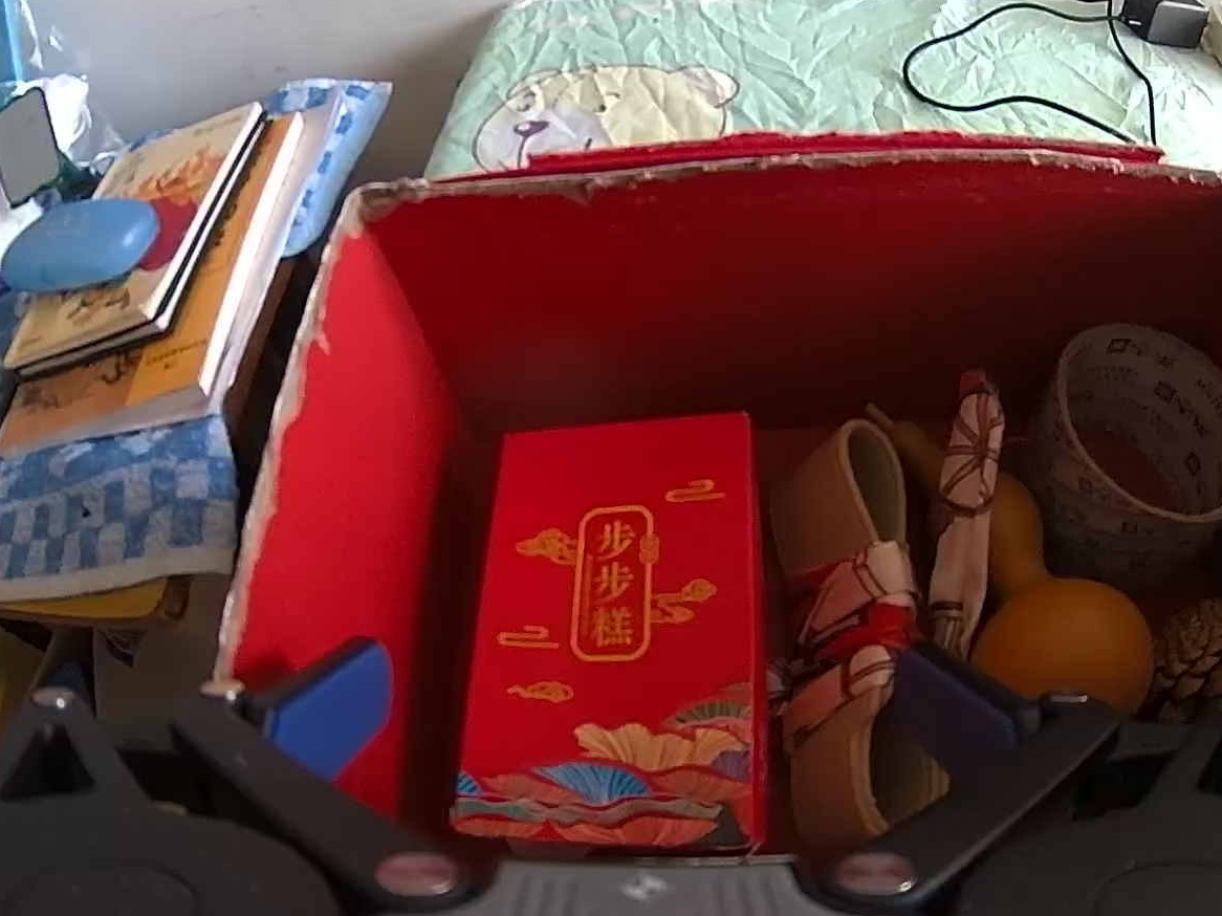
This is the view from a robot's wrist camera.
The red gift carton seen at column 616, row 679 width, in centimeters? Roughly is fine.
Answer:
around 8 centimeters
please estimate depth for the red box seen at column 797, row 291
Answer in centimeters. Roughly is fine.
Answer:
around 23 centimeters
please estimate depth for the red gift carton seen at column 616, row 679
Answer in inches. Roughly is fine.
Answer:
around 8 inches
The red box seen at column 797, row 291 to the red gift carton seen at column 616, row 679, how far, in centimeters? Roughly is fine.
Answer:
around 12 centimeters
